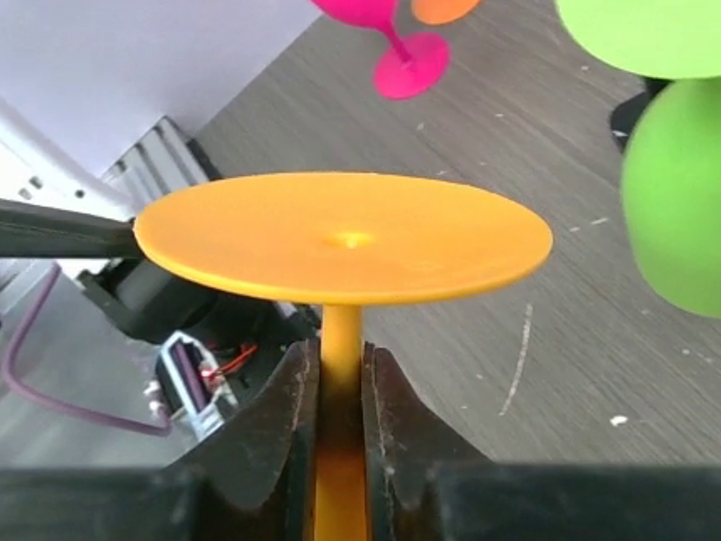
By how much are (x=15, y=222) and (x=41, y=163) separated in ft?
1.12

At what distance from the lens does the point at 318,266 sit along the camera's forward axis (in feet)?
0.36

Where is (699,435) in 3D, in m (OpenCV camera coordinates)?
(0.192, 0.094, 0.372)

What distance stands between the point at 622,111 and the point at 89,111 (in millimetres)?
540

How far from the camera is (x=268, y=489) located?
0.07 meters

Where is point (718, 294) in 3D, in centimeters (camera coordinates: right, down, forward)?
(13.9, 1.0, 25.8)

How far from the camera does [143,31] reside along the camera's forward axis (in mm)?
685

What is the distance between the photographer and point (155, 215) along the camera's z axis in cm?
12.3

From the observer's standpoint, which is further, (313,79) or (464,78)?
(313,79)

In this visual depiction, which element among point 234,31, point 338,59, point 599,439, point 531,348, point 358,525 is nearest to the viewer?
point 358,525

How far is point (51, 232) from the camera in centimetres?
11.6

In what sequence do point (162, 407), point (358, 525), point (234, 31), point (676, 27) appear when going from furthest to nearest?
point (234, 31) → point (162, 407) → point (676, 27) → point (358, 525)

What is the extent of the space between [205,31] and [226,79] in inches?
2.51

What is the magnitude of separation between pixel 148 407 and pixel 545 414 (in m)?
0.34

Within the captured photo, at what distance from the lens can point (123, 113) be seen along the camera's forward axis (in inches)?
28.79

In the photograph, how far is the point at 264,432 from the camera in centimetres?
9.3

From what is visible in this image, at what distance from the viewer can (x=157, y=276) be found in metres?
0.44

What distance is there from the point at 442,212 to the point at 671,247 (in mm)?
148

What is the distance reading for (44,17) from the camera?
630 mm

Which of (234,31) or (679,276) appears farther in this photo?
(234,31)

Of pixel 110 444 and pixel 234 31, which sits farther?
pixel 234 31

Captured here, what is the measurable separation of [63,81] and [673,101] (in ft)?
2.06

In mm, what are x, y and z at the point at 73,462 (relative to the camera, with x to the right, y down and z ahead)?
(-263, 176, 593)
